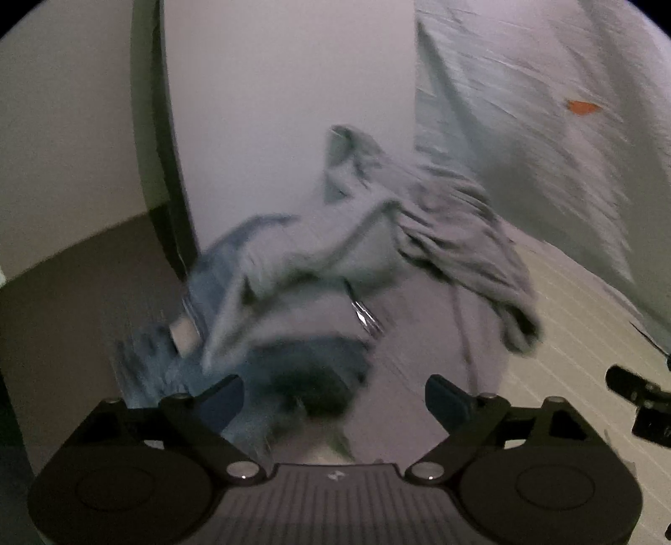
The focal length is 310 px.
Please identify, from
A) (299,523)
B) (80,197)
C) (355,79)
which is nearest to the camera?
(299,523)

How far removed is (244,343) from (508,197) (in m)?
0.507

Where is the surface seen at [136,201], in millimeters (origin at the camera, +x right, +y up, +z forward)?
(-236, 122, 300)

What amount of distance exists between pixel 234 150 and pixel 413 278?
0.231m

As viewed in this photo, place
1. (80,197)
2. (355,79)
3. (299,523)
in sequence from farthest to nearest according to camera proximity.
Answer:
(355,79), (80,197), (299,523)

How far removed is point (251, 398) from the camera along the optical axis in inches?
8.39

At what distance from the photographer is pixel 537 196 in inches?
17.06

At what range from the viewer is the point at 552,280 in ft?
1.390

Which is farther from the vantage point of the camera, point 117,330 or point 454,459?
point 117,330

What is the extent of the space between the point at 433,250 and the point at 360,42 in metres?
0.296

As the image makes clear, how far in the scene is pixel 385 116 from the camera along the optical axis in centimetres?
39.4

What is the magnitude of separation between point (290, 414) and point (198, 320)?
0.363 feet

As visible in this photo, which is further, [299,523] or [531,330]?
[531,330]

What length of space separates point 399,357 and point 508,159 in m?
0.407

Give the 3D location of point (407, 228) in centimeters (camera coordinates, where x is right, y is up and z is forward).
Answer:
(7.9, 8.5, 33.9)

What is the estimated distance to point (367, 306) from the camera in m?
0.316

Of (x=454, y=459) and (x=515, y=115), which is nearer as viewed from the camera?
(x=454, y=459)

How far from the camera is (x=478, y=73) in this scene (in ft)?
1.192

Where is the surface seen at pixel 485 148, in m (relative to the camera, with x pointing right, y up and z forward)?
(0.257, 0.270, 0.450)

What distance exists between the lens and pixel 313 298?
0.281 meters

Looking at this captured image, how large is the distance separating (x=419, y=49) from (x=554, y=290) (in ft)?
1.503

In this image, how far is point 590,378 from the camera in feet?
0.957

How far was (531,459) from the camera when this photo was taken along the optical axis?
2.18 inches
